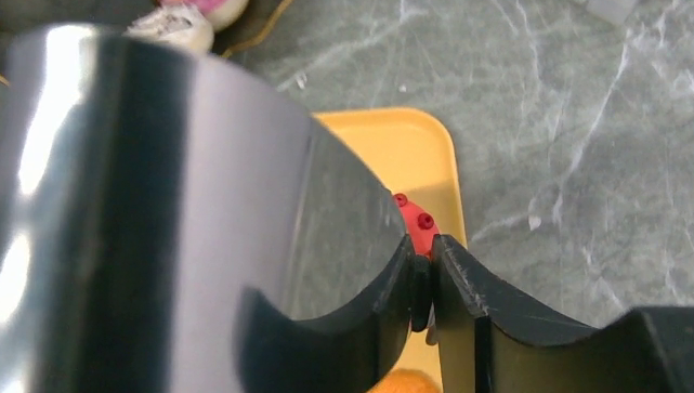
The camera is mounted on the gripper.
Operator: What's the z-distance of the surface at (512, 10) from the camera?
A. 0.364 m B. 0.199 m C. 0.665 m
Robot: A
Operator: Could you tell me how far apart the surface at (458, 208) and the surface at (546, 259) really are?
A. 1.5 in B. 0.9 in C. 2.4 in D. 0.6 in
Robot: C
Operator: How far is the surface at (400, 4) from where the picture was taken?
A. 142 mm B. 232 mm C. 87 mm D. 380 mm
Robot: D
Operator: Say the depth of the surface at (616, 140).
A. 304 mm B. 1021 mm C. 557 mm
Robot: A
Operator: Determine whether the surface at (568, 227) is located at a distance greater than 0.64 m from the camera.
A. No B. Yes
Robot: A
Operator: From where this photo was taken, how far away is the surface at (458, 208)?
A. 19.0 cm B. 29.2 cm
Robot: B
